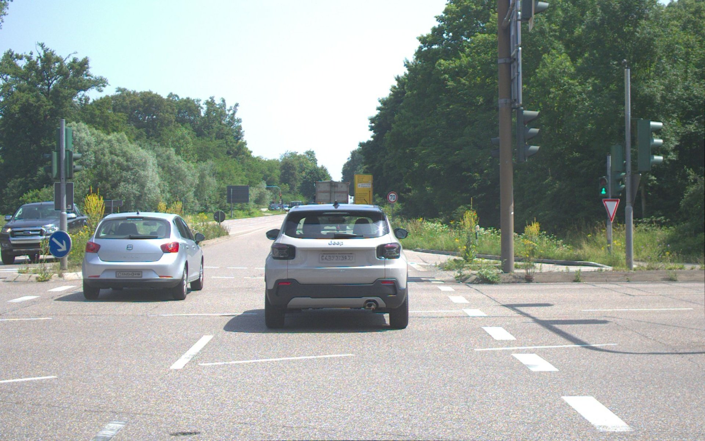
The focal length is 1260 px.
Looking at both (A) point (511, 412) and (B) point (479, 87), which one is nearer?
(A) point (511, 412)

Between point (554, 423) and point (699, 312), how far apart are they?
394 inches

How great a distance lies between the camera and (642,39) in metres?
48.8

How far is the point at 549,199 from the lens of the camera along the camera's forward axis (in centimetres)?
5442

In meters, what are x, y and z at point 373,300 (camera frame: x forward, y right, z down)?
(14.50, 0.27, 0.97)

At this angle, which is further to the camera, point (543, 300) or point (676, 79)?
point (676, 79)

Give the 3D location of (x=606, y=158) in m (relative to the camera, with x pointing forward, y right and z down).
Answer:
(52.36, 10.66, -2.38)

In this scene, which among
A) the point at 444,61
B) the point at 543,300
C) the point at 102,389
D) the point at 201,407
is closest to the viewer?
the point at 201,407

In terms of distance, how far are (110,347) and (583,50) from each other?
48.5m

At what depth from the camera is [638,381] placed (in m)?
10.7

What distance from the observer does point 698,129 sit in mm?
50365

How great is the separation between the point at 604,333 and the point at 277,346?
13.4ft

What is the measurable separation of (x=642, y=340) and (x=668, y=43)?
36059mm

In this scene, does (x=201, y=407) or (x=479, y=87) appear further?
(x=479, y=87)

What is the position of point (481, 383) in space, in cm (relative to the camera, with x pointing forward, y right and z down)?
(1069, 112, 141)

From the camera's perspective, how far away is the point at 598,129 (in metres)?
49.8

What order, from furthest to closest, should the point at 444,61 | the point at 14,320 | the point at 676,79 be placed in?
the point at 444,61
the point at 676,79
the point at 14,320

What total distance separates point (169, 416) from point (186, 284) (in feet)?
35.3

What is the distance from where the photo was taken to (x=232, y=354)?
13.0 m

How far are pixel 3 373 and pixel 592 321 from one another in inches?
327

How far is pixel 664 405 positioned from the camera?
31.1ft

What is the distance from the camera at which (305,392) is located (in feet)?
33.6

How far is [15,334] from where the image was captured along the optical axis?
14827 millimetres
